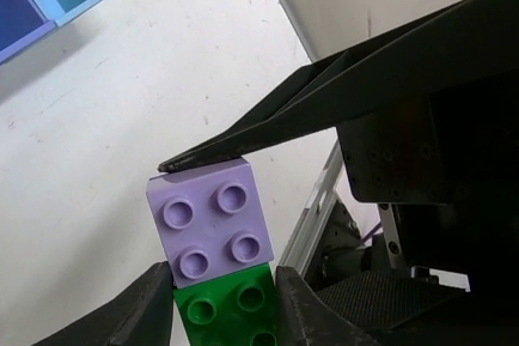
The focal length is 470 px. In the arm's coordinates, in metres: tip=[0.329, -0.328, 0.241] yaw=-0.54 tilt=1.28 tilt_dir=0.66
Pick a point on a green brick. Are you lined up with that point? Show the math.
Green brick: pixel (226, 319)
Spot straight below the gripper: (224, 276)
Gap right in the image ≈ 0.003 m
Gap up in the image ≈ -0.013 m
Image right, in the arm's axes = (cos(yaw), sin(yaw)) = (cos(-0.54), sin(-0.54)) = (0.858, -0.514)
Image up, in the arm's axes = (-sin(yaw), cos(yaw)) = (0.514, 0.858)
Move = gap right × image right + gap up × image up = 0.003 × (0.858, -0.514) + (-0.013) × (0.514, 0.858) = (-0.004, -0.013) m
Target = tip + move = (0.329, -0.328) + (-0.004, -0.013) = (0.325, -0.341) m
Length of the move = √((-0.004)² + (-0.013)²) = 0.014 m
Lined up (within 0.02 m)? 0.014 < 0.02, so yes
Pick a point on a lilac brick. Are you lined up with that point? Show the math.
Lilac brick: pixel (211, 223)
Spot straight below the gripper: (224, 276)
Gap right in the image ≈ -0.011 m
Gap up in the image ≈ 0.014 m
Image right, in the arm's axes = (cos(yaw), sin(yaw)) = (cos(-0.54), sin(-0.54)) = (0.858, -0.514)
Image up, in the arm's axes = (-sin(yaw), cos(yaw)) = (0.514, 0.858)
Move = gap right × image right + gap up × image up = -0.011 × (0.858, -0.514) + 0.014 × (0.514, 0.858) = (-0.002, 0.018) m
Target = tip + move = (0.329, -0.328) + (-0.002, 0.018) = (0.327, -0.310) m
Length of the move = √((-0.002)² + 0.018²) = 0.018 m
Lined up (within 0.02 m)? 0.018 < 0.02, so yes
